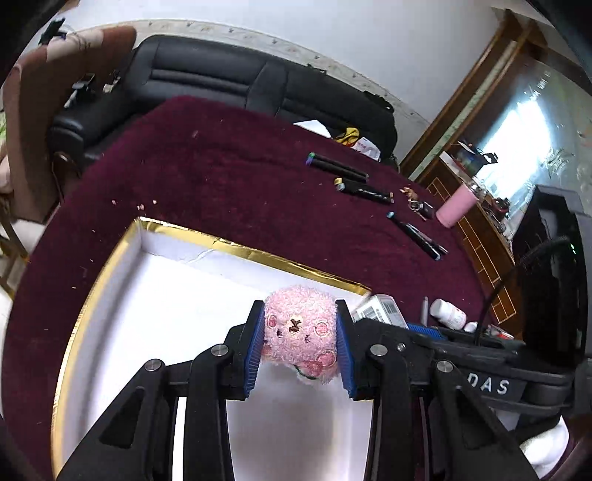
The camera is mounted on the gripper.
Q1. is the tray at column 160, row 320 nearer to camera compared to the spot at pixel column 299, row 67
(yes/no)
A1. yes

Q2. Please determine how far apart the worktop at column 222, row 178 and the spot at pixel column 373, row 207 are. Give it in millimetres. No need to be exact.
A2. 281

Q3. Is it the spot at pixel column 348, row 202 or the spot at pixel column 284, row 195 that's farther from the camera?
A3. spot at pixel column 348, row 202

